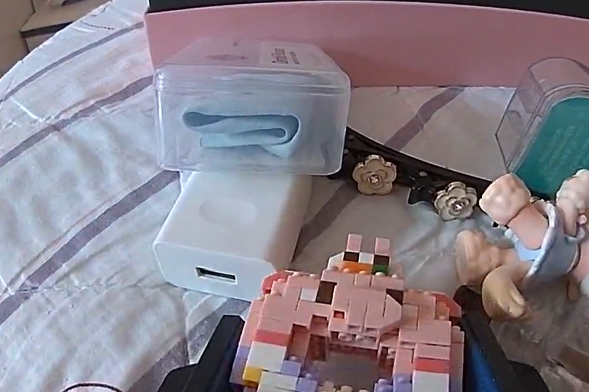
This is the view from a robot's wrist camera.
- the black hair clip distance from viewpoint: 0.175 meters
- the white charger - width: 0.040 meters
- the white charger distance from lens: 0.132 meters
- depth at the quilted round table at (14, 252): 0.139 meters
